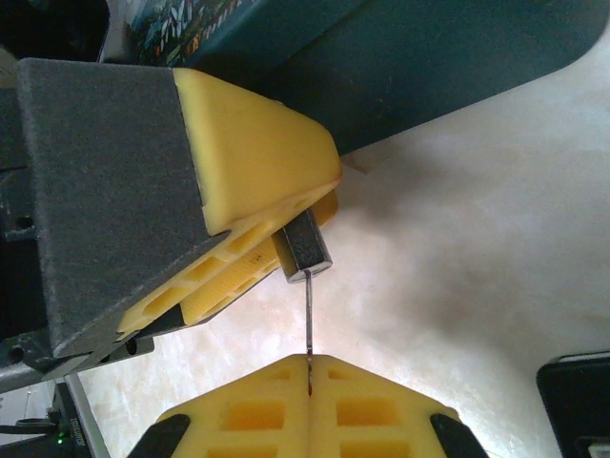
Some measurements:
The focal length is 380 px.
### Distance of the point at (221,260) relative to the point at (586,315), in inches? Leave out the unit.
3.4

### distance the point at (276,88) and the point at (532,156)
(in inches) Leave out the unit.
2.8

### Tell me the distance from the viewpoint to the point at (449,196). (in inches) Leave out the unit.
4.6

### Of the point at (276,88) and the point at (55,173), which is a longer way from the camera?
point at (276,88)

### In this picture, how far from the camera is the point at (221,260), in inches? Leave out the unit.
3.3

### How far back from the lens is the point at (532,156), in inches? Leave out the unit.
3.9

